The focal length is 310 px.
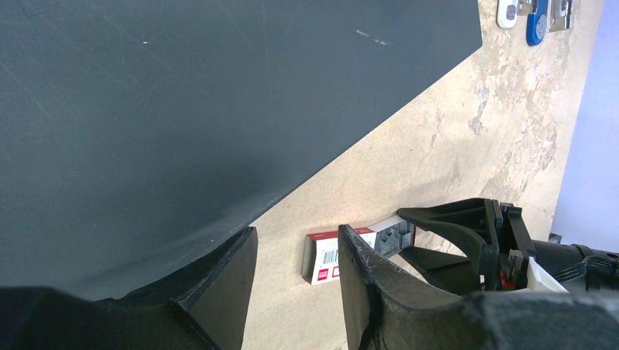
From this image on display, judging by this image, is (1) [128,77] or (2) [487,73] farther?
(2) [487,73]

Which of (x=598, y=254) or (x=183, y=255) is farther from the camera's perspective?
(x=598, y=254)

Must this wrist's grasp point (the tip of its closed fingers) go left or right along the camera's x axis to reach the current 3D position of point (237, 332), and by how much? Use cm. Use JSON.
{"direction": "left", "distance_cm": 1.8}

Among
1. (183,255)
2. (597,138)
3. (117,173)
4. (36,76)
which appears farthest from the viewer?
(597,138)

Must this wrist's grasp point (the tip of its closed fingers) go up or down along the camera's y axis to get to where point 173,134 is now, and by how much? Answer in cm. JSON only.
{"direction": "up", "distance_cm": 4.4}

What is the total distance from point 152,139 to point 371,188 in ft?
0.65

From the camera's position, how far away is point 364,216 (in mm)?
291

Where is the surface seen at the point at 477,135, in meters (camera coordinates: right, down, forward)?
(0.198, -0.051, 0.377)

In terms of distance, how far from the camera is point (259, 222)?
0.23 meters

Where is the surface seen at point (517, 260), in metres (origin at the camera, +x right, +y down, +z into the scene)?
(0.134, 0.054, 0.204)

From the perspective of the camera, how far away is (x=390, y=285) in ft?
0.25

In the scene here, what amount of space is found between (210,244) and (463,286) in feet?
0.70

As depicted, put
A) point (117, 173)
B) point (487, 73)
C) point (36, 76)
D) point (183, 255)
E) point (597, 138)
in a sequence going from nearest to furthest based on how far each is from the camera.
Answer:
point (36, 76) → point (117, 173) → point (183, 255) → point (487, 73) → point (597, 138)

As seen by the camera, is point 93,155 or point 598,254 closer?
point 93,155

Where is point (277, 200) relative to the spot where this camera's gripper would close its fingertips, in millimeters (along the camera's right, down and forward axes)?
(-13, -12, 30)

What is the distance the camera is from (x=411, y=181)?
319mm

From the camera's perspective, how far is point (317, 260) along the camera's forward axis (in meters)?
0.26

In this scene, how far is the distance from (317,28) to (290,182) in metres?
0.09

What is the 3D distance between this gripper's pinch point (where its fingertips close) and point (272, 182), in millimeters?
37

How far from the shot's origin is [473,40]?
0.827ft

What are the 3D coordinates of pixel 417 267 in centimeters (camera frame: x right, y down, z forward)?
(9.7, 8.4, 29.3)

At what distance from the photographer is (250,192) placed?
0.17 meters

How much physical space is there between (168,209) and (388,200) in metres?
0.21

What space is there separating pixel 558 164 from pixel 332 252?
21.00 inches

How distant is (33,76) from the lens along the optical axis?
0.355ft

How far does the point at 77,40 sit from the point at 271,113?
8.3 cm

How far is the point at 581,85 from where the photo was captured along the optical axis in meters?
0.55
